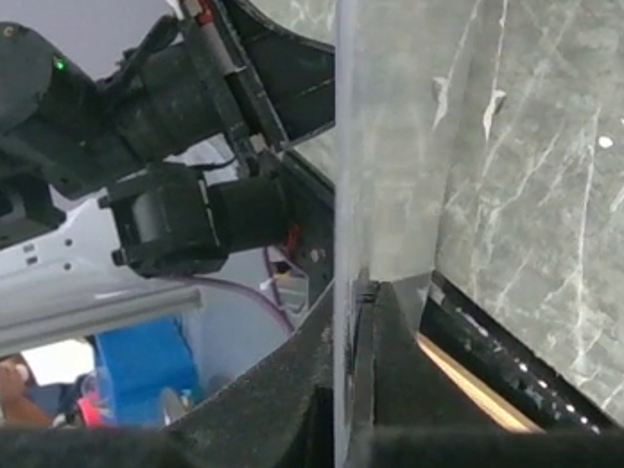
Depth comparison of the spot at pixel (542,130) and the spot at pixel (490,257): the farther is the spot at pixel (490,257).
The spot at pixel (26,58) sits 381 mm from the camera.
The spot at pixel (65,241) sits 607 mm from the camera.
From the camera's viewpoint, the farther of the spot at pixel (298,112) and the spot at pixel (171,257) is the spot at pixel (171,257).
The spot at pixel (305,95) sits 444 mm from the camera.
The distance from the spot at pixel (305,95) to the spot at pixel (65,241) is 257 mm.
